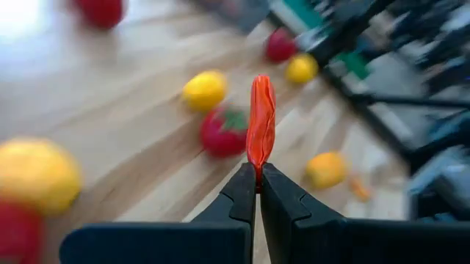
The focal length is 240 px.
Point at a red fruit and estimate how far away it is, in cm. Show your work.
Position in the image: (224, 127)
Opposite edges: (223, 108), (223, 157)
Span in pixels = 157 - 108 = 49 px
Real span: about 5.8 cm
Distance = focal length * real span / span in pixels = 240 * 5.8 / 49 = 28.4 cm
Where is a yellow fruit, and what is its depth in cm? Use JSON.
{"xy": [40, 173], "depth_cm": 17.2}
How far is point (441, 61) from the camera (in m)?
1.284
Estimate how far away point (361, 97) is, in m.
0.603
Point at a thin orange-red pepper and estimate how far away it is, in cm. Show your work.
Position in the image: (260, 138)
Opposite edges: (248, 132), (274, 135)
Span in pixels = sqrt((274 - 248)^2 + (135 - 132)^2) = 26 px
Real span: about 1.2 cm
Distance = focal length * real span / span in pixels = 240 * 1.2 / 26 = 11.1 cm
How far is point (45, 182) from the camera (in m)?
0.171
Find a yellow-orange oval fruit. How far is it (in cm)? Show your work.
Position in the image: (325, 169)
Opposite edges: (319, 154), (334, 184)
Span in pixels = sqrt((334 - 319)^2 + (184 - 154)^2) = 34 px
Real span: about 5.0 cm
Distance = focal length * real span / span in pixels = 240 * 5.0 / 34 = 35.3 cm
